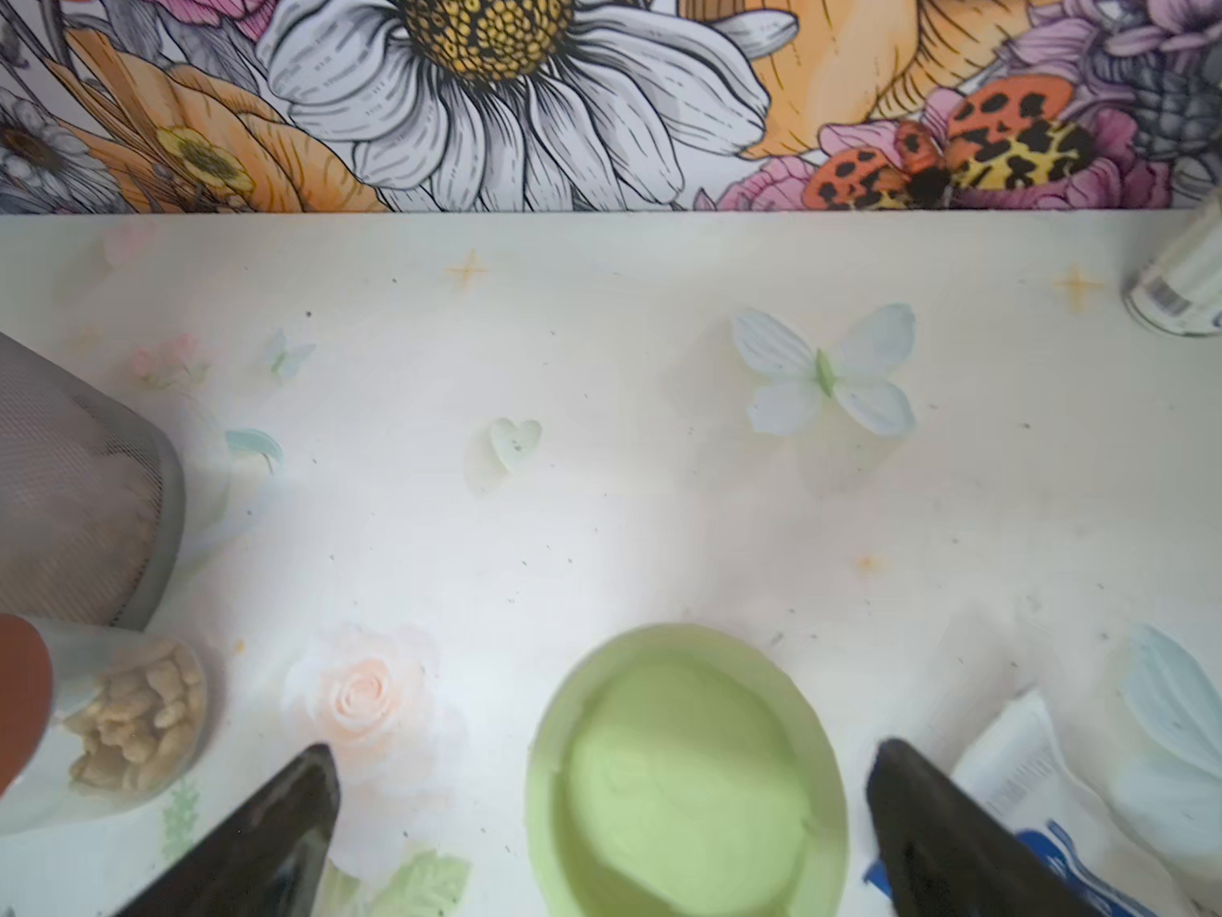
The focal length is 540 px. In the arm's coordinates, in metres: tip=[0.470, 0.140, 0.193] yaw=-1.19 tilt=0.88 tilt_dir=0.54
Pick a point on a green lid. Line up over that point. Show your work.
Green lid: at (688, 779)
Where the gripper would land: (644, 743)
Gap right in the picture ≈ 0.011 m
Gap up in the picture ≈ -0.008 m
Picture right, in the arm's axes = (cos(yaw), sin(yaw)) = (cos(-1.19), sin(-1.19)) = (0.372, -0.928)
Picture up, in the arm's axes = (-sin(yaw), cos(yaw)) = (0.928, 0.372)
Move = gap right × picture right + gap up × picture up = 0.011 × (0.372, -0.928) + (-0.008) × (0.928, 0.372) = (-0.003, -0.013) m
New position = tip + move = (0.470, 0.140) + (-0.003, -0.013) = (0.467, 0.127) m
Length of the move = √((-0.003)² + (-0.013)²) = 0.013 m
Lined up to begin with (within 0.02 m)? 0.013 < 0.02, so yes
